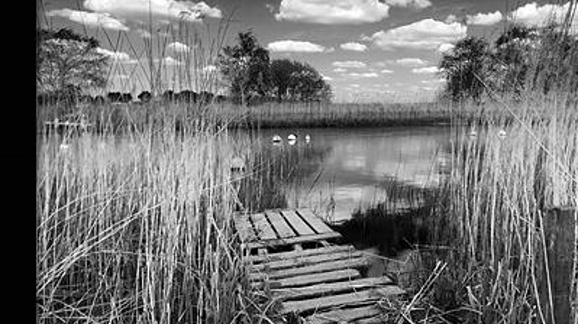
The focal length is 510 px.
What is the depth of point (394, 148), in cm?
400.9
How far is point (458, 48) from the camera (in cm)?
386.3
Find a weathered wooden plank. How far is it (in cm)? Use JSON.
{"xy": [339, 300], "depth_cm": 398.0}
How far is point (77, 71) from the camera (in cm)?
389.3
